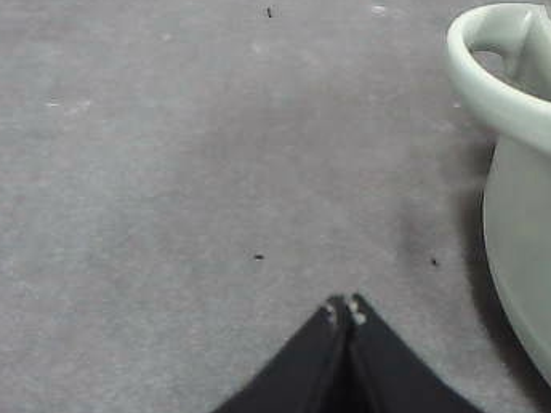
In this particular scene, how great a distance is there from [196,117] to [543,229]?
0.222 m

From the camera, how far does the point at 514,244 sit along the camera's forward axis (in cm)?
23.7

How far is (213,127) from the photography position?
38.4 centimetres

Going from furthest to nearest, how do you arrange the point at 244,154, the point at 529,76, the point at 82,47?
1. the point at 82,47
2. the point at 244,154
3. the point at 529,76

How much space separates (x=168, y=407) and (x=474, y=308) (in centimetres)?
12.0

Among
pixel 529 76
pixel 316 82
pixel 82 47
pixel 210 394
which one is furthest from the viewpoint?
pixel 82 47

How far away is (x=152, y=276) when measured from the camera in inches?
11.74

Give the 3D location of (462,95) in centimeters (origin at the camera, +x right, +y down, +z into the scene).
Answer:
(4.7, -2.8, 18.0)

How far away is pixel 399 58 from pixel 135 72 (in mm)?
160

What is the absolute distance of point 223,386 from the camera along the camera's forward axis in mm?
256

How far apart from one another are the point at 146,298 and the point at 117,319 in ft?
0.045

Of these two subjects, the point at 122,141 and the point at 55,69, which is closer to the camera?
the point at 122,141

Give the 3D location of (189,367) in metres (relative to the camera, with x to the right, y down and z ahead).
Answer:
(-0.030, 0.056, 0.263)

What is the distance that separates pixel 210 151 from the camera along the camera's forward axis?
0.367 m

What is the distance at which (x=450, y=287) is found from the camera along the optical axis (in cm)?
29.0

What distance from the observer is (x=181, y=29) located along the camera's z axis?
47.5 cm

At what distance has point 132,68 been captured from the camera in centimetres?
43.5

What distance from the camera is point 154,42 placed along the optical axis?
46.0 centimetres

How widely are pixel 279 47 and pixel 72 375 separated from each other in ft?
0.860

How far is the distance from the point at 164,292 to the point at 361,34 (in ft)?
0.835

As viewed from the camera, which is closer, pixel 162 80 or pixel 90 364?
pixel 90 364

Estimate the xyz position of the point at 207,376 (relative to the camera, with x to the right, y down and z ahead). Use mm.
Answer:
(-23, 59, 259)

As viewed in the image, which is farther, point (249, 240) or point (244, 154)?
point (244, 154)
